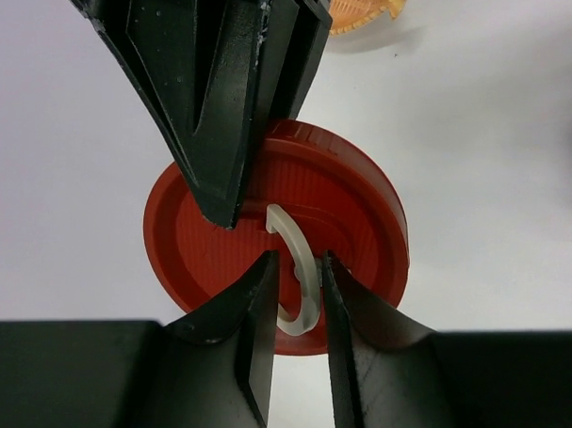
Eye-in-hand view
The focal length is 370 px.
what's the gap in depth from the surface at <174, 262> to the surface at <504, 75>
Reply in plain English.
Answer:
Relative to the camera, the surface at <504, 75> is deeper than the surface at <174, 262> by 0.161 metres.
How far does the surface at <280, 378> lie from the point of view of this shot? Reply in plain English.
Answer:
Relative to the camera, the surface at <280, 378> sits at a depth of 0.516 metres.
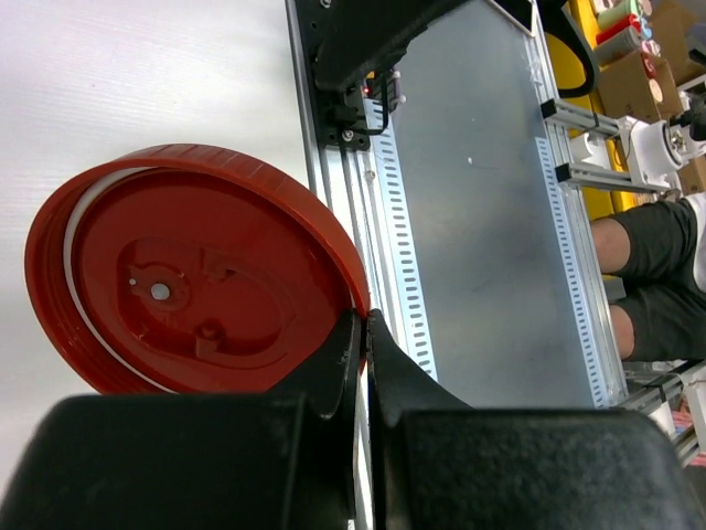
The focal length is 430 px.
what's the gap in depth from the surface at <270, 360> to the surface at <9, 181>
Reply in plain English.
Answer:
Relative to the camera, the surface at <9, 181> is deeper than the surface at <270, 360> by 0.147 metres.
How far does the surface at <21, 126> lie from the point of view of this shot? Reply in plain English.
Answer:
Relative to the camera, the surface at <21, 126> sits at a depth of 0.322 metres.
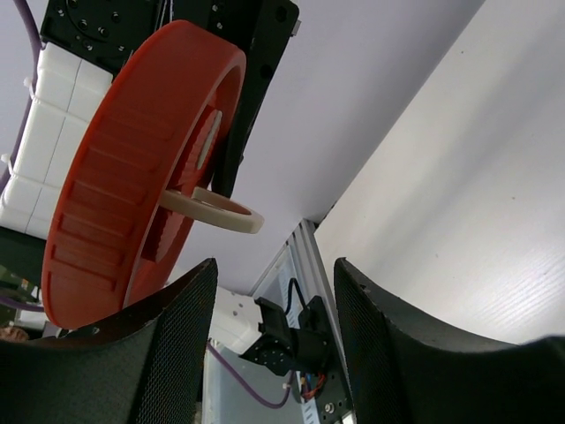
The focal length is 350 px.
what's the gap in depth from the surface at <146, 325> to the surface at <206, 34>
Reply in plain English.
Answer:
Relative to the camera, the surface at <206, 34> is deeper than the surface at <146, 325> by 0.031 metres.
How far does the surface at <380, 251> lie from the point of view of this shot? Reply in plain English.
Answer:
Relative to the camera, the surface at <380, 251> sits at a depth of 0.522 metres.
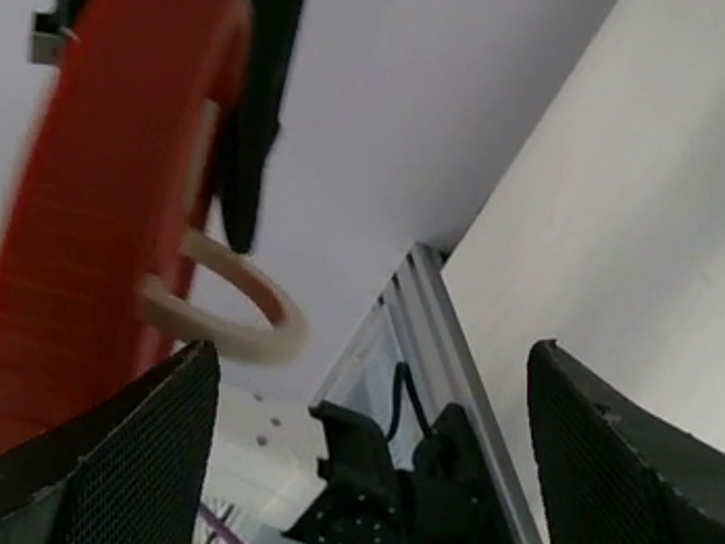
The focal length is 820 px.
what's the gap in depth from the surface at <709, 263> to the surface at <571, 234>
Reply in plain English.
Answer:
Relative to the camera, the surface at <571, 234> is deeper than the surface at <709, 263> by 0.129 metres.
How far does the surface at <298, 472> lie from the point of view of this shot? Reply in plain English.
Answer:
Relative to the camera, the surface at <298, 472> sits at a depth of 0.496 metres.
